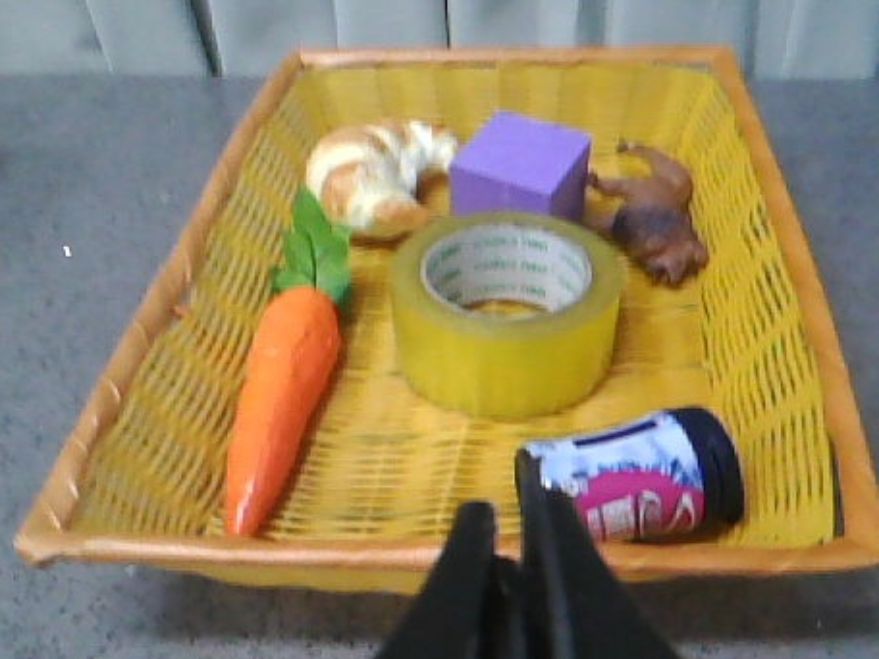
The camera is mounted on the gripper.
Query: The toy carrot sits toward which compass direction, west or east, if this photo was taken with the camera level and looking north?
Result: west
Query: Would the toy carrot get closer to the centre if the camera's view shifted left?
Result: yes
